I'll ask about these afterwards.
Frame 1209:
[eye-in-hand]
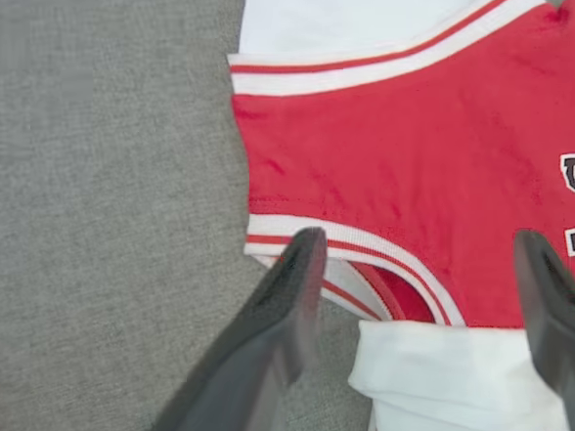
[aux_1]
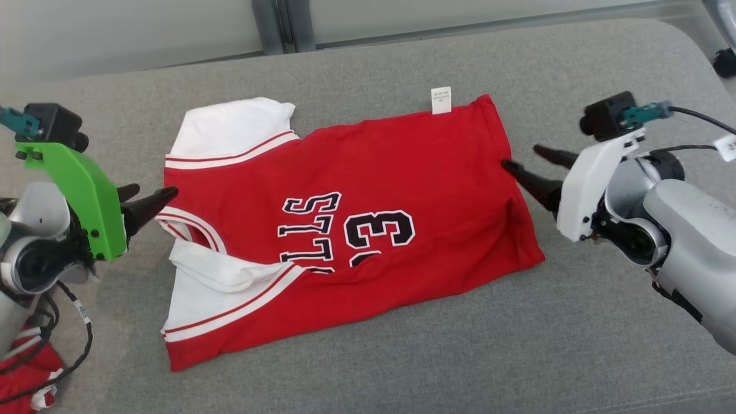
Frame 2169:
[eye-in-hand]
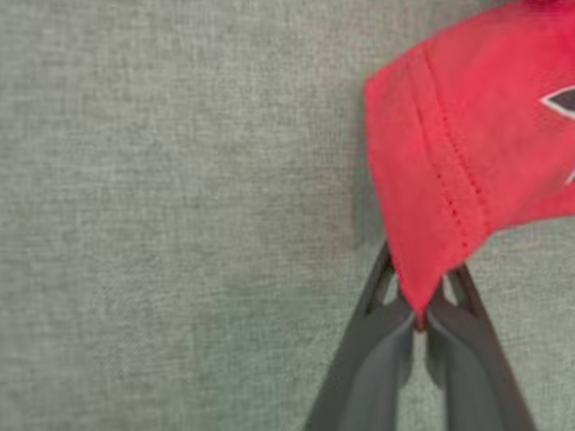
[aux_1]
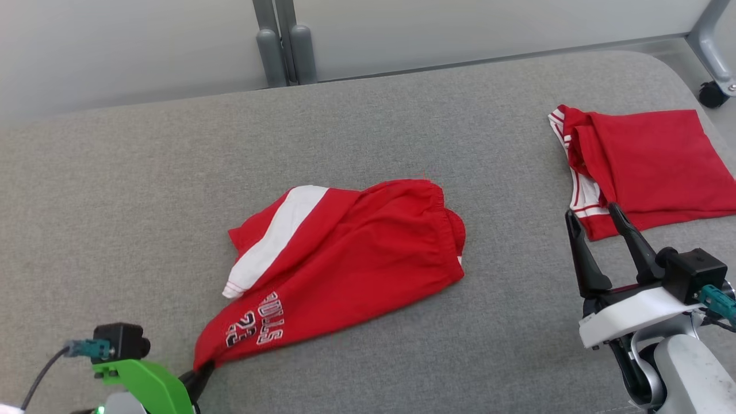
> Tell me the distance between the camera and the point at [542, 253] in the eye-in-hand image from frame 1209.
86mm
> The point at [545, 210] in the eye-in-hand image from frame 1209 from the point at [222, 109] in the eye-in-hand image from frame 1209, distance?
157mm
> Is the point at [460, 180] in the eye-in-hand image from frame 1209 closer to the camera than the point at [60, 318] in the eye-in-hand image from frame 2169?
Nope
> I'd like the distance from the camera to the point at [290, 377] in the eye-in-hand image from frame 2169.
130mm
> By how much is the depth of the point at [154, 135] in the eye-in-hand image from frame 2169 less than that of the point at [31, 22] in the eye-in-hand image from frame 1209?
109mm
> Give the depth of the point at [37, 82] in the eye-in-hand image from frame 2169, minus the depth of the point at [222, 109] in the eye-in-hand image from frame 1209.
-100mm
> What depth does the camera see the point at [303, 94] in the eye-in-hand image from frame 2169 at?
133mm
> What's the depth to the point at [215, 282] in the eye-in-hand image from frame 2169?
128mm
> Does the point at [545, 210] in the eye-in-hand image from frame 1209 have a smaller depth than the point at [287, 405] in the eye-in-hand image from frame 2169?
Nope
